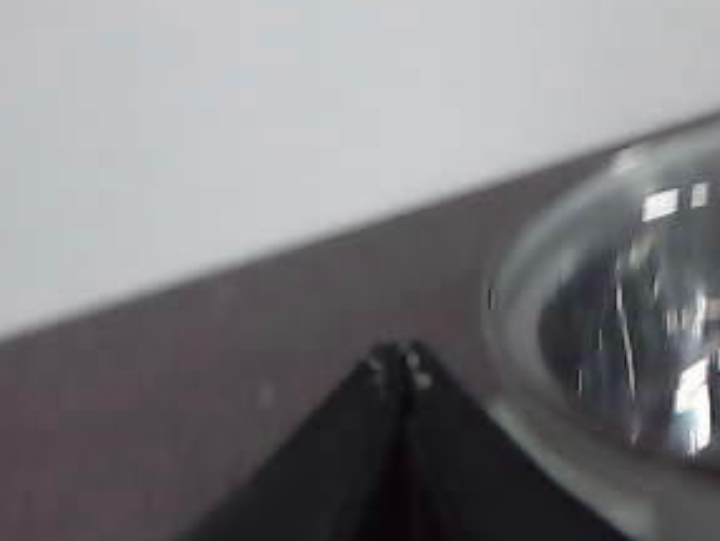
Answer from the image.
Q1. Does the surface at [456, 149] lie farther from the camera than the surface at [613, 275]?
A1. yes

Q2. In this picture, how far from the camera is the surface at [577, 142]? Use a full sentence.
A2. The camera sees the surface at [577, 142] at a depth of 879 millimeters.

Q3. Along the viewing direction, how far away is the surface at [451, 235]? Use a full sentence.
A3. In this image, the depth of the surface at [451, 235] is roughly 790 millimeters.

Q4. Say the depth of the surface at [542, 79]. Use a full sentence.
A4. From the lens, the surface at [542, 79] is about 850 millimeters away.

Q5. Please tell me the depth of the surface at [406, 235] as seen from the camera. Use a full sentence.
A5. The camera is separated from the surface at [406, 235] by 812 millimeters.

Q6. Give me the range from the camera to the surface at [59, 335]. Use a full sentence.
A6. The surface at [59, 335] is at a depth of 811 millimeters.

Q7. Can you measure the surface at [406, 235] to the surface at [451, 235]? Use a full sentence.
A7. The surface at [406, 235] and the surface at [451, 235] are 37 millimeters apart.

